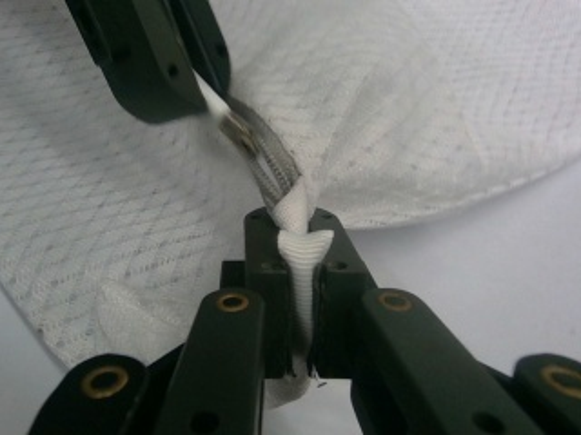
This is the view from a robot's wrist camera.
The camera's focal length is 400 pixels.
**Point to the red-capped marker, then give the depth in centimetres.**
not found

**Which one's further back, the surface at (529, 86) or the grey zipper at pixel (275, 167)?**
the surface at (529, 86)

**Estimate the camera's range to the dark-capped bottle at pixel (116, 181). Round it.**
no dark-capped bottle in this image

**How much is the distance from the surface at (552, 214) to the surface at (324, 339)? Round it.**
14 cm

